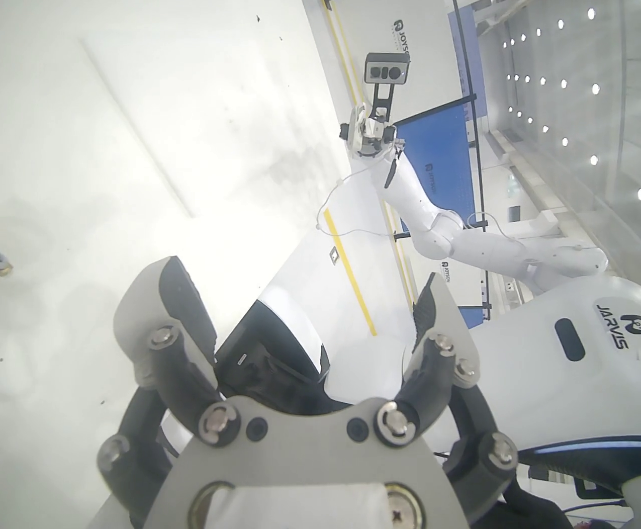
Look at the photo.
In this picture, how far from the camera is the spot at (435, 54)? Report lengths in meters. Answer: 2.279 m
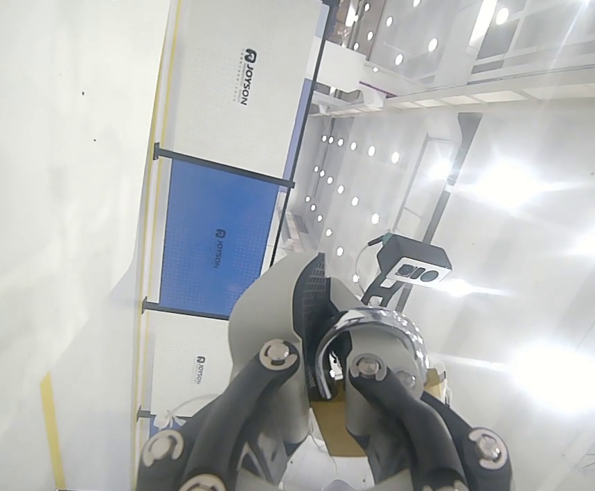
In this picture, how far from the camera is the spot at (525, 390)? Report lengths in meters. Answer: 3.691 m
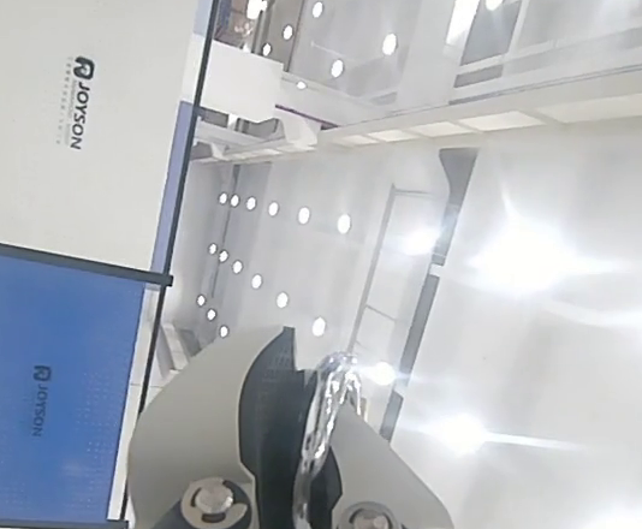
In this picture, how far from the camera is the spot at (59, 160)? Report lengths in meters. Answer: 2.772 m
